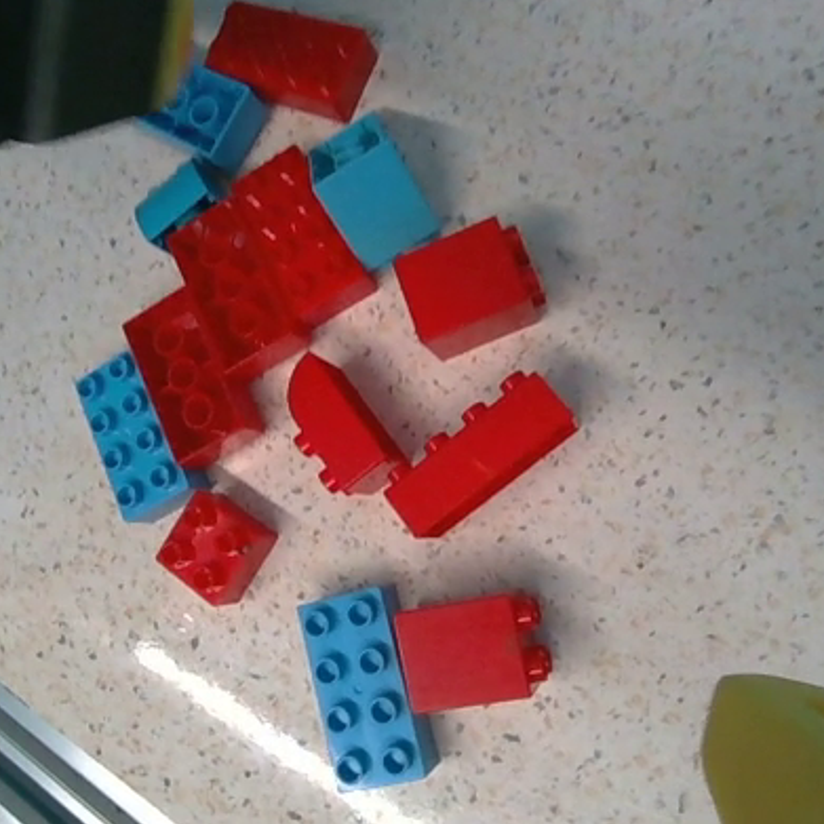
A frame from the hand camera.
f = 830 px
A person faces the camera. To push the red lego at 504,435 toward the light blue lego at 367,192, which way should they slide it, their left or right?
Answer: right
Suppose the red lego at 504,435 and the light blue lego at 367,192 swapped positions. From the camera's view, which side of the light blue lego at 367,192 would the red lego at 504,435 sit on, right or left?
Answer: left
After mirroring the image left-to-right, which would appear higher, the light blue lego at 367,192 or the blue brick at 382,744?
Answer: the light blue lego
